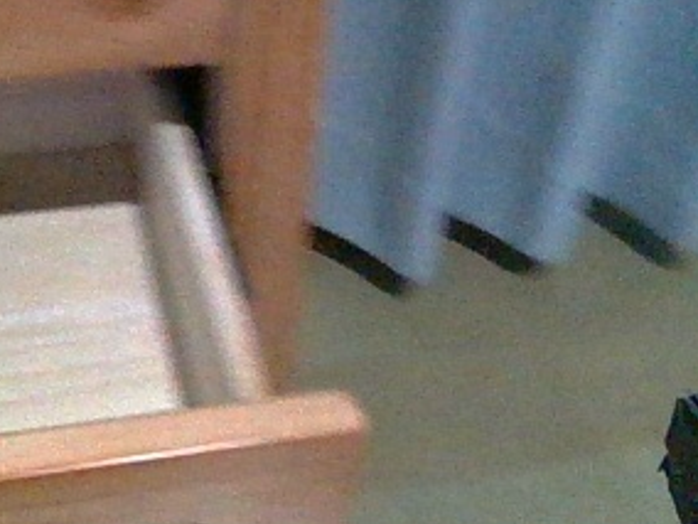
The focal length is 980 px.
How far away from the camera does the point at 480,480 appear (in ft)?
2.493

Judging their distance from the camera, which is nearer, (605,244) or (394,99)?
(394,99)

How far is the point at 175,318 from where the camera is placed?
15.37 inches

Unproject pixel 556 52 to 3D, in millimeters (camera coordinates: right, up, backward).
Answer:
(166, 171, -827)

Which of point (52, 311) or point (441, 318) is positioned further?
point (441, 318)

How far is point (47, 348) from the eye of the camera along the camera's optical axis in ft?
1.281

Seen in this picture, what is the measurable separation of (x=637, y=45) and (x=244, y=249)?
1.792 ft

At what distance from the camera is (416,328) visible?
2.877 ft

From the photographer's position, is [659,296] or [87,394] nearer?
[87,394]

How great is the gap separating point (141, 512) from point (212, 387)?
0.078 meters

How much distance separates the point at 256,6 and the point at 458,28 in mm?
412

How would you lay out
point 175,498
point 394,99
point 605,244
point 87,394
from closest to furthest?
point 175,498 < point 87,394 < point 394,99 < point 605,244

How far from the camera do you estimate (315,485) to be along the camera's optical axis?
9.95 inches

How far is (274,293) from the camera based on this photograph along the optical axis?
0.446 meters

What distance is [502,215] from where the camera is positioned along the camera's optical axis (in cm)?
93.8

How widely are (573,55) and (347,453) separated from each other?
63.2cm

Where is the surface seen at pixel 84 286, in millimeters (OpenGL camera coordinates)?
(-116, -11, -420)

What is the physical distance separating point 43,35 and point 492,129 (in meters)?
0.600

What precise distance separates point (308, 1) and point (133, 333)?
0.152 m

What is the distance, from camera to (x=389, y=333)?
86.7cm

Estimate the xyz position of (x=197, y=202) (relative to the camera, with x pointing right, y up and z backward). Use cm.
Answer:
(-5.6, 2.2, -35.8)

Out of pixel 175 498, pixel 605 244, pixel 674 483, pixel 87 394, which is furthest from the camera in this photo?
pixel 605 244

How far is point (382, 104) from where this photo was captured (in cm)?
82.3
